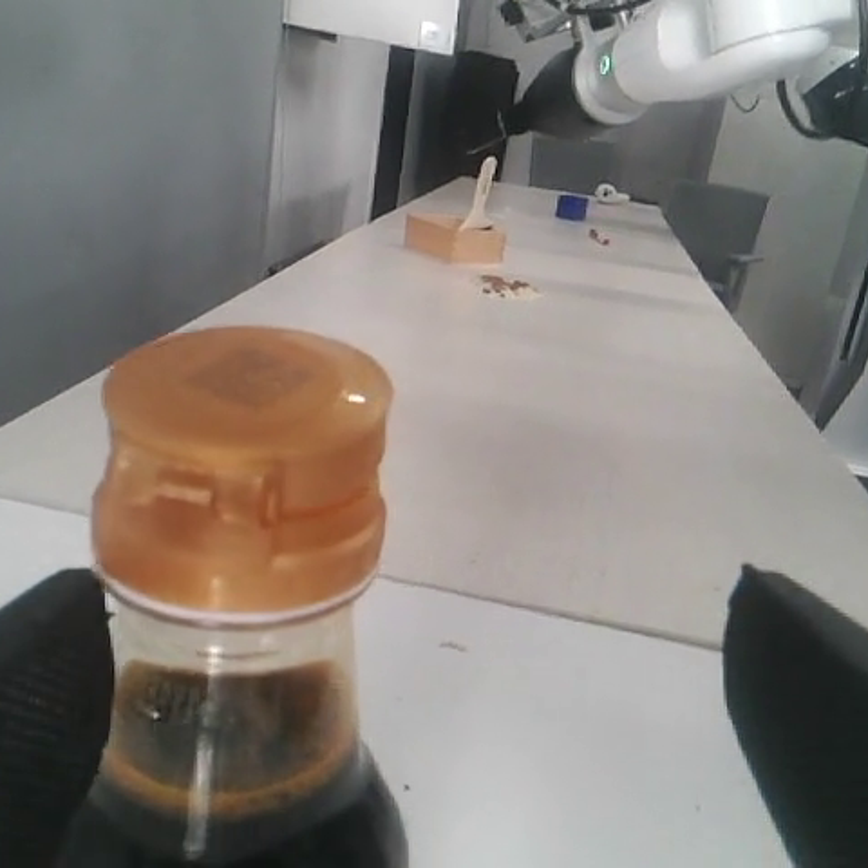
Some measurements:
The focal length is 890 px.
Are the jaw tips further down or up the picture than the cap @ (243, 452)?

Down

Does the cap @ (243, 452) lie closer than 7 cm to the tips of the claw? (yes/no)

Yes

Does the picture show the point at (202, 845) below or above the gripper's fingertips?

Below

